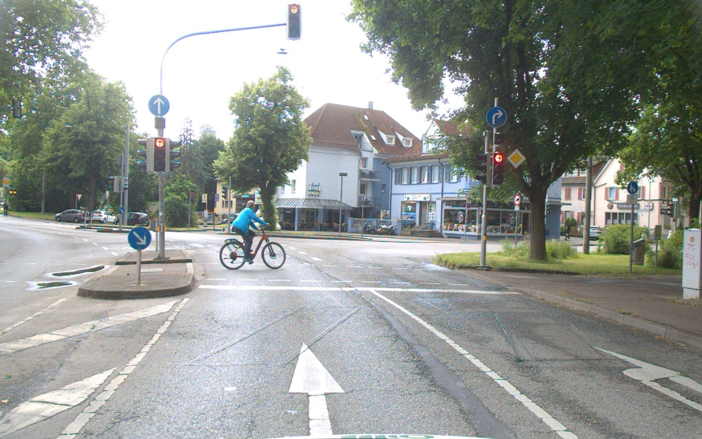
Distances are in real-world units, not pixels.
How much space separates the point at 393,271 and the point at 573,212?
58396mm

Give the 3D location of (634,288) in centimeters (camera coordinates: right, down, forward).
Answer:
(676, 167, 1439)

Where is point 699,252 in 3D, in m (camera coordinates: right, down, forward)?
(6.53, 0.66, 11.26)

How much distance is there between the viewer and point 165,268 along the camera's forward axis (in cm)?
1543

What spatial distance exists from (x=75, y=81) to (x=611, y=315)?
3100 cm

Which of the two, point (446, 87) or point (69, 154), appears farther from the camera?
point (69, 154)

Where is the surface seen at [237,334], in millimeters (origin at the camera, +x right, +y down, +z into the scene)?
(-1524, 1435, 7525)

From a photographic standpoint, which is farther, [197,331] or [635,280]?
[635,280]

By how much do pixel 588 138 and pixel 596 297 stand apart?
864cm

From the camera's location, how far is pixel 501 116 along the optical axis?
57.8 ft

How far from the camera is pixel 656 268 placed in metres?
20.7

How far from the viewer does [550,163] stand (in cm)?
2150

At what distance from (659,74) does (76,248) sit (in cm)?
2050

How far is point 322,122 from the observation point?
221 ft

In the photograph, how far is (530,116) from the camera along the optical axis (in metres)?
20.6

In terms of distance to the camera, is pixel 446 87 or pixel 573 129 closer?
pixel 573 129

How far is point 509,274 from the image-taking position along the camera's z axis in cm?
1710

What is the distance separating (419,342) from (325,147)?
2270 inches

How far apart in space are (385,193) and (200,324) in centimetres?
6167

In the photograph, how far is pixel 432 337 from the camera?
746 centimetres

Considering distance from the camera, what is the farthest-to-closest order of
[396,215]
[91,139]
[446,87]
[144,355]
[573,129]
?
[91,139], [396,215], [446,87], [573,129], [144,355]

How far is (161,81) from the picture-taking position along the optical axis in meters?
16.8

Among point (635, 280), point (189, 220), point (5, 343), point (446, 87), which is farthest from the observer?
point (189, 220)
